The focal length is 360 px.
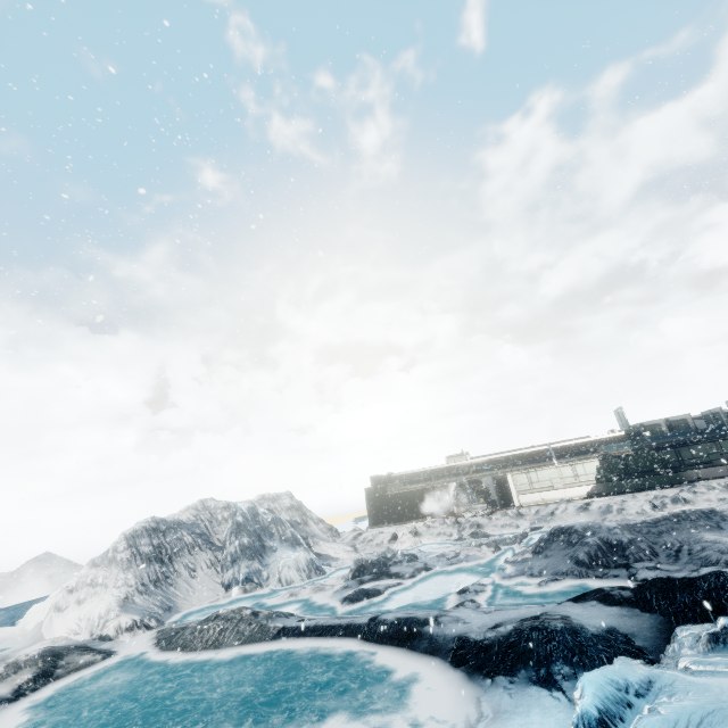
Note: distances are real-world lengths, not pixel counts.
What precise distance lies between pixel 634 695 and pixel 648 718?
61 cm

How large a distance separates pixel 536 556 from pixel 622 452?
17927 millimetres

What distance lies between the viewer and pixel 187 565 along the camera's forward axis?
23344 millimetres

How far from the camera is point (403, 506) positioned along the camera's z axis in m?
35.2

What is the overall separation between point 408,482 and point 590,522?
26.7 m

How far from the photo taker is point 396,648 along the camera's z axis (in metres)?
10.8

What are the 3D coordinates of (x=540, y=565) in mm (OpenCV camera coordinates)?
(7722, 8814, 15891)

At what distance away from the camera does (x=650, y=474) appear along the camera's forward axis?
1104 inches

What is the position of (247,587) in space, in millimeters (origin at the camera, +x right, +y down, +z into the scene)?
(-6967, 13356, 21750)

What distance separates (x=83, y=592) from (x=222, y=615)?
10499 millimetres

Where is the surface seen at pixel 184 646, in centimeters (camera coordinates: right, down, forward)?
(-683, 1078, 1388)

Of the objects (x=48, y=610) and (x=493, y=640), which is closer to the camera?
(x=493, y=640)

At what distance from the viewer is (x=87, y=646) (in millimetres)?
15477

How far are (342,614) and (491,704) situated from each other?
9.07 m

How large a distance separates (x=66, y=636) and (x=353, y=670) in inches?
645

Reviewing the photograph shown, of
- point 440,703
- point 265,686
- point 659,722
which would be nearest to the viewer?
point 659,722

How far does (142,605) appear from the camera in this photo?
1900 cm

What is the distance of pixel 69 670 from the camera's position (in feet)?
44.2

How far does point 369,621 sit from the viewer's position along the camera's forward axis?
12.7 m

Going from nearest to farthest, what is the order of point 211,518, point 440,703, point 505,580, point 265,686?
point 440,703, point 265,686, point 505,580, point 211,518

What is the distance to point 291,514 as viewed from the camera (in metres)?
32.7

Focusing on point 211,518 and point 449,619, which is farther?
point 211,518
